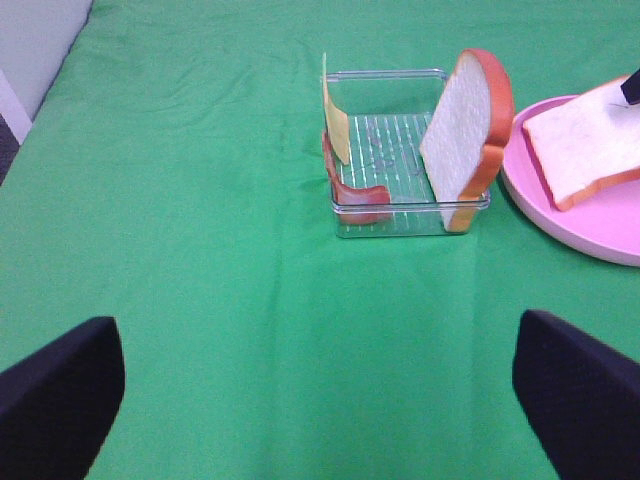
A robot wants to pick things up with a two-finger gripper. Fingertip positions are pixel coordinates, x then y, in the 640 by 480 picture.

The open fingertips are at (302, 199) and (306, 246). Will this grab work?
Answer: No

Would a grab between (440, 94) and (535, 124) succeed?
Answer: Yes

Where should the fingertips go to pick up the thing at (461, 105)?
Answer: [[397, 192], [407, 238]]

